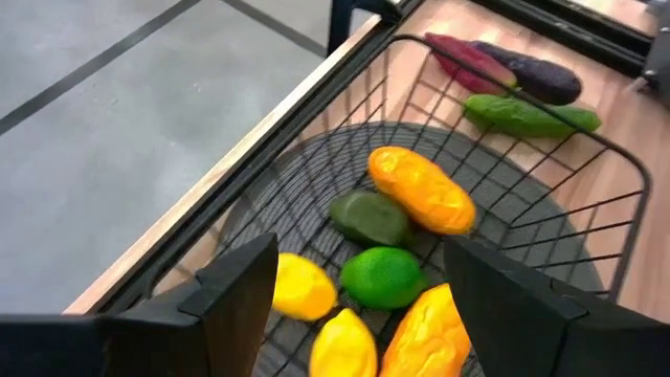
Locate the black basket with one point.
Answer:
[586,157]

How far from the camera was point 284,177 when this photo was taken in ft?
1.161

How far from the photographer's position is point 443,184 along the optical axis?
30.1 cm

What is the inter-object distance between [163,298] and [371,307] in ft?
0.746

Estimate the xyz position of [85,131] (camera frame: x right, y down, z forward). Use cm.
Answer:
(-102.6, -24.4, 136.5)

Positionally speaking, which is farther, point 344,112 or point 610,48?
point 610,48

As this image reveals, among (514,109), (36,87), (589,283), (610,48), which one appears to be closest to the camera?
(589,283)

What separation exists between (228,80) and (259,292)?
161.3 centimetres

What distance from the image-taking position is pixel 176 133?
1.393 m

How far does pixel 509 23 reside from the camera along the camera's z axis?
498 millimetres

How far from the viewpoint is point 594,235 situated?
35.3 cm

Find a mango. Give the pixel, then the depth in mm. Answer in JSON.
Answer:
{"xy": [421, 189], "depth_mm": 300}

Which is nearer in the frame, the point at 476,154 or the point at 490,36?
the point at 476,154

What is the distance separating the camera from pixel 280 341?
0.932 feet

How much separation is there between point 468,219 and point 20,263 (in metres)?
1.458

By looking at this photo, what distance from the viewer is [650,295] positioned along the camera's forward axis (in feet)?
1.076

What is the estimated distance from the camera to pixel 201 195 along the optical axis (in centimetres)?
32.3

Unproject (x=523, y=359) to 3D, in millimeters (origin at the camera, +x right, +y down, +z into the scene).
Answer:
(39, 35, 70)

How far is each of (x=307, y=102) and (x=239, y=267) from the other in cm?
33.4
